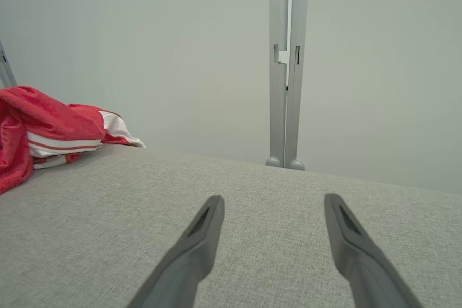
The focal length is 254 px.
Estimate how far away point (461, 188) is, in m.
0.54
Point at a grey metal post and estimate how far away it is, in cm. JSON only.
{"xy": [278, 101], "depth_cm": 59.9}
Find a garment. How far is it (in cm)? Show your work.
Location: (23, 137)
Opposite edges: (11, 87), (39, 168)
Apparent span = √((39 − 11)² + (168 − 87)²) = 86 px
Actual span ≈ 10.4 cm
Distance = focal length × actual span ÷ apparent span = 254 × 10.4 ÷ 86 = 30.7 cm
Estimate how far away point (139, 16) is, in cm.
61.5
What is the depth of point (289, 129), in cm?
62.1
